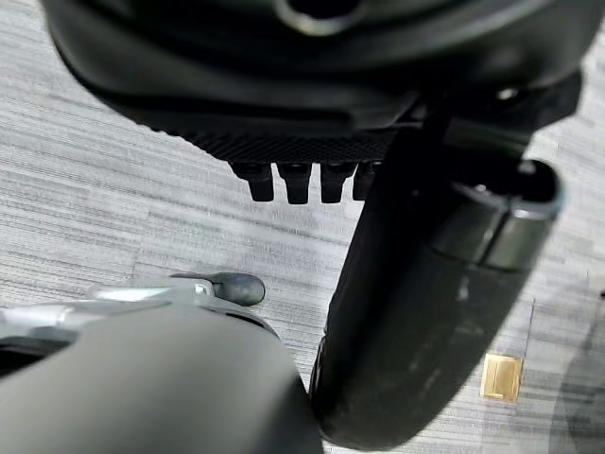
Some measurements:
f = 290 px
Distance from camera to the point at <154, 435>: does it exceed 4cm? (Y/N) Y.
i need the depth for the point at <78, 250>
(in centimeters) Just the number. 52.7
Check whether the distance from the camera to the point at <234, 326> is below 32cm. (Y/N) Y.
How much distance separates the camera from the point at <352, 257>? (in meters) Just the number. 0.063
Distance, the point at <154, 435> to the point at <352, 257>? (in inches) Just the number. 2.4
